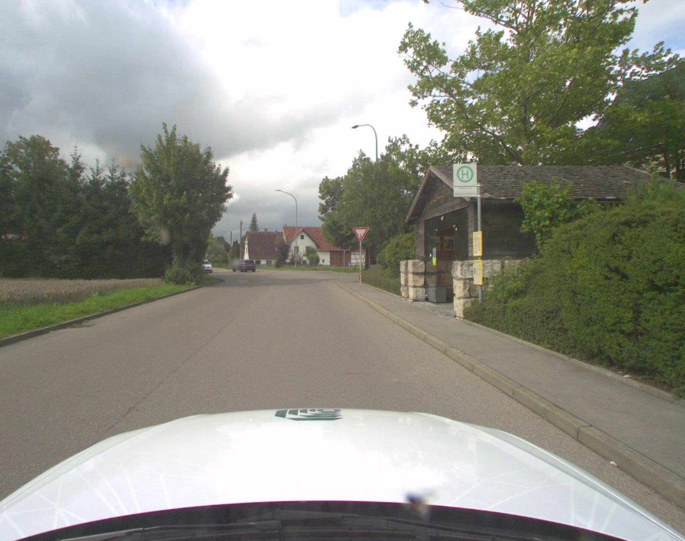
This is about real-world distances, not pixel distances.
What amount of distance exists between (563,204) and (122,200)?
86.7 feet

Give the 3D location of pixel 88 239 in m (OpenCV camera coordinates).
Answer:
(-16.97, -1.98, 25.15)

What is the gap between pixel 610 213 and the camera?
15.7 feet

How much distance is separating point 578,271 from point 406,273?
8456mm

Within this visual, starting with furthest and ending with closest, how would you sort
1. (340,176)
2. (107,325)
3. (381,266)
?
(340,176) → (381,266) → (107,325)

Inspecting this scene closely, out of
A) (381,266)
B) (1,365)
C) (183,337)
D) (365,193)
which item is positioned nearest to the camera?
(1,365)

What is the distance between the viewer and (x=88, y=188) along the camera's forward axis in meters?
25.7

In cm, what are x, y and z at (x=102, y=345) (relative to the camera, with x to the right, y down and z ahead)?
(-459, 140, 729)

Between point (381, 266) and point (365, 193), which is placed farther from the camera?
point (365, 193)

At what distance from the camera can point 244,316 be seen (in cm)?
1088

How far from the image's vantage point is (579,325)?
5.20 metres

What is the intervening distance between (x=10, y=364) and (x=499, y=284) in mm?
8218

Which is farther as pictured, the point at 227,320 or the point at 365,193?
the point at 365,193

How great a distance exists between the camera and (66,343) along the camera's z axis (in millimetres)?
7454

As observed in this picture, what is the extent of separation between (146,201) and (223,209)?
4.77 m

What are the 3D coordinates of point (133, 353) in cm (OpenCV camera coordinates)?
(-357, 139, 656)

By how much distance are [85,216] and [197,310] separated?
18695 millimetres

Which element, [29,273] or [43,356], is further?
[29,273]

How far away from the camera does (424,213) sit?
42.8 ft

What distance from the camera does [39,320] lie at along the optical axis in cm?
880

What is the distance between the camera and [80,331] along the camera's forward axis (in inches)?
337

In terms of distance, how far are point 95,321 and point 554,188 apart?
11.3 metres

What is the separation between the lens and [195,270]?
2425 cm
